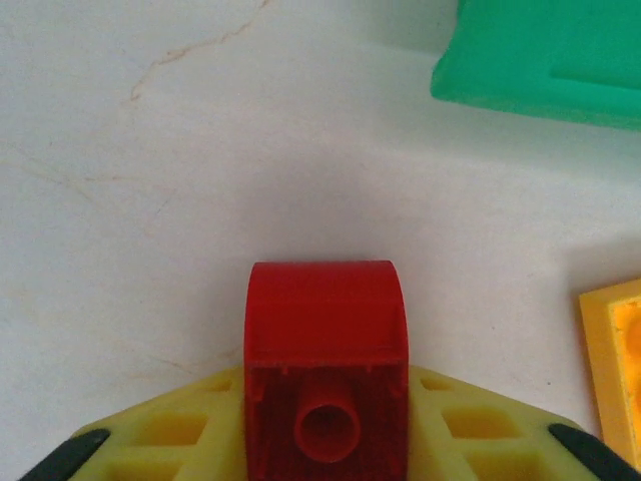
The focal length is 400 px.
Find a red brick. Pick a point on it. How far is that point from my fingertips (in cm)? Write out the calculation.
Where the fingertips would meet: at (327, 386), depth ≈ 9.4 cm
Red brick: at (326, 332), depth ≈ 7.7 cm
Forward = object depth - fingertip depth = 7.7 - 9.4 = -1.7 cm
Right of the fingertips ≈ -0.1 cm
Down from the fingertips ≈ -1.7 cm
Total distance = sqrt(forward^2 + right^2 + down^2) = sqrt((-1.7)^2 + (-0.1)^2 + (-1.7)^2) = 2.4 cm
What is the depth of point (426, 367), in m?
0.10
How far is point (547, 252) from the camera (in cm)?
10.1
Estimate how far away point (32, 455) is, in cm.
9.7
